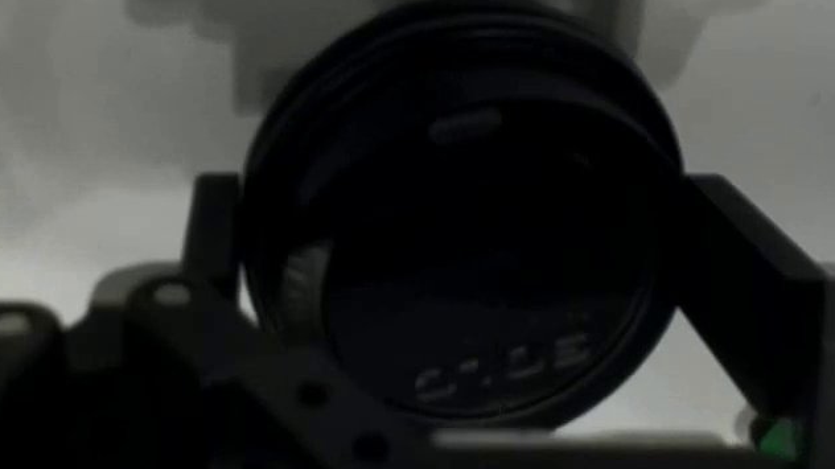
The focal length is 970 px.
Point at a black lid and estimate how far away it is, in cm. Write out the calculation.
Position in the image: (465, 270)
Opposite edges: (247, 201), (661, 217)
Apparent size = sqrt((661 - 247)^2 + (217 - 201)^2) = 414 px
Actual size ≈ 6.6 cm
Depth = focal length * actual size / apparent size = 970 * 6.6 / 414 = 15.5 cm
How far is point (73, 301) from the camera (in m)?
0.207
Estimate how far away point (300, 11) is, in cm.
18.8
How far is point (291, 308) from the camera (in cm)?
15.2
